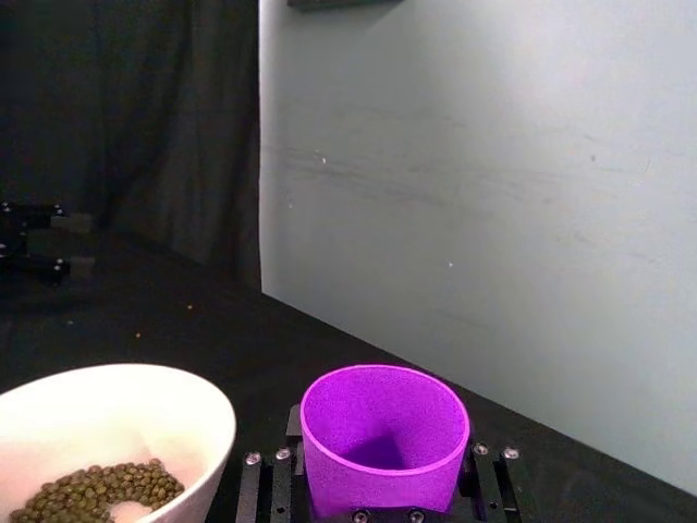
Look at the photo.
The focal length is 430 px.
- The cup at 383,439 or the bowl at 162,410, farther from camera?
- The bowl is the farther one.
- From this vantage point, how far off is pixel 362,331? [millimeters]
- Around 909 mm.
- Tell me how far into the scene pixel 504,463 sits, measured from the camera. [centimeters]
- 11.5 cm.
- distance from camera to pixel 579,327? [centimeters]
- 64.1 cm.
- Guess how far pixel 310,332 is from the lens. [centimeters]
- Looks like 51.8 cm.
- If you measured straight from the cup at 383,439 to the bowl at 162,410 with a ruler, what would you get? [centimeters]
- Estimated: 17.9 cm.
